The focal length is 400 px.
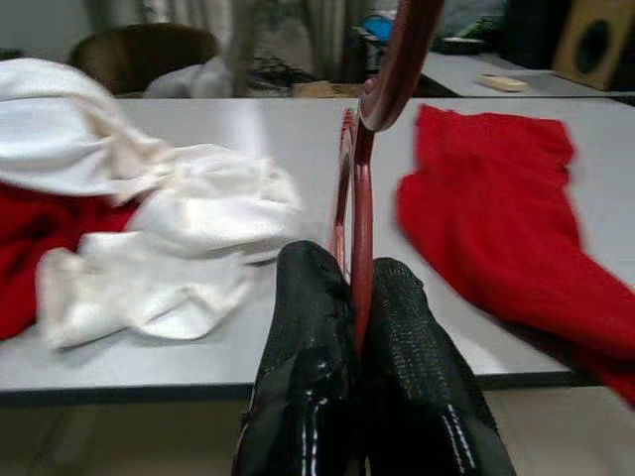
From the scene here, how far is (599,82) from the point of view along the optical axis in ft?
2.97

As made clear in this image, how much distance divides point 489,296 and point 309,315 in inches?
10.25

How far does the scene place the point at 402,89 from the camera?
61 millimetres

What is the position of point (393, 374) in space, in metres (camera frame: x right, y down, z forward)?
(0.011, 0.021, 0.060)

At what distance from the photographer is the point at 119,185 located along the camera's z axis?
1.113 feet

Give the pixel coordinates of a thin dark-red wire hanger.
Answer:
[357, 189]

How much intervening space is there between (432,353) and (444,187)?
1.195 ft

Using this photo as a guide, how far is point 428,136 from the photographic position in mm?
592

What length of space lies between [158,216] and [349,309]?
259mm

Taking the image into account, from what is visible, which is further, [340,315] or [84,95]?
[84,95]

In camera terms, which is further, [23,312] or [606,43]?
[606,43]

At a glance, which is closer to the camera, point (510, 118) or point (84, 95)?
point (84, 95)

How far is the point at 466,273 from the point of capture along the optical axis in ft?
1.02

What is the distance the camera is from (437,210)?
0.38m

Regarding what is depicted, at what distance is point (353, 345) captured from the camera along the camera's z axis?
0.06 meters

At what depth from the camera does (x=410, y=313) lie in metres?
0.07

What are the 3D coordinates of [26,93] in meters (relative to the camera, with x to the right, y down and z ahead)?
(-0.221, -0.109, 0.308)

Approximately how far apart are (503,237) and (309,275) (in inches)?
11.54
